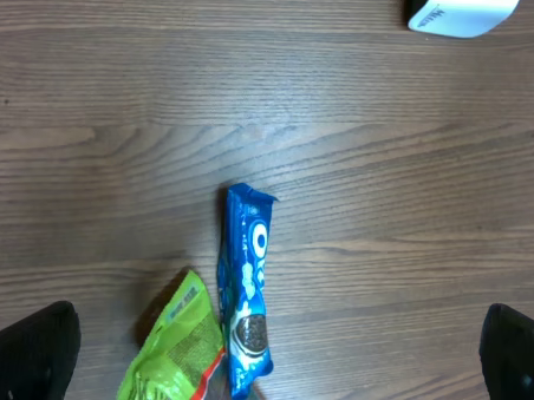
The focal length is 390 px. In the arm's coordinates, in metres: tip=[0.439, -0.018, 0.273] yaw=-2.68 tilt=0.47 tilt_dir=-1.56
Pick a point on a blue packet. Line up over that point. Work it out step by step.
Blue packet: pixel (248, 203)
Going straight down, the gripper lands at: (211, 212)
Offset right in the image ~ 0.029 m
Offset up in the image ~ 0.011 m
Image right, in the arm's axes = (cos(yaw), sin(yaw)) = (cos(-2.68), sin(-2.68)) = (-0.895, -0.445)
Image up, in the arm's axes = (-sin(yaw), cos(yaw)) = (0.445, -0.895)
Move = offset right * image right + offset up * image up = 0.029 * (-0.895, -0.445) + 0.011 * (0.445, -0.895) = (-0.021, -0.023) m
Goal = tip + move = (0.439, -0.018) + (-0.021, -0.023) = (0.418, -0.041) m
Length of the move = sqrt((-0.021)**2 + (-0.023)**2) = 0.031 m
Lined up to begin with (within 0.02 m)? 0.031 >= 0.02, so no
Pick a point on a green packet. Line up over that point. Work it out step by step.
Green packet: pixel (175, 372)
Going straight down, the gripper lands at: (211, 212)
Offset right in the image ~ -0.031 m
Offset up in the image ~ -0.120 m
Image right, in the arm's axes = (cos(yaw), sin(yaw)) = (cos(-2.68), sin(-2.68)) = (-0.895, -0.445)
Image up, in the arm's axes = (-sin(yaw), cos(yaw)) = (0.445, -0.895)
Move = offset right * image right + offset up * image up = -0.031 * (-0.895, -0.445) + (-0.120) * (0.445, -0.895) = (-0.026, 0.121) m
Goal = tip + move = (0.439, -0.018) + (-0.026, 0.121) = (0.413, 0.103) m
Length of the move = sqrt((-0.026)**2 + 0.121**2) = 0.124 m
Lined up to begin with (within 0.02 m)? 0.124 >= 0.02, so no
